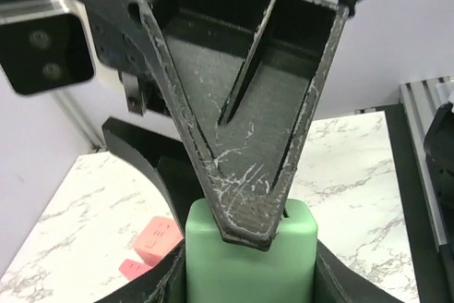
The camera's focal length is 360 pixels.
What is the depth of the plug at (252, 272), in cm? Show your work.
Actual span ≈ 3.9 cm
Edge pixels: (185, 272), (314, 272)
Span in pixels = 314 − 185 = 129 px
Depth = focal length × actual span / span in pixels = 360 × 3.9 / 129 = 10.9 cm
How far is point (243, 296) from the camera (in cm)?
11.0
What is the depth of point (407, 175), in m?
0.568
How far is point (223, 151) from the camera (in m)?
0.099
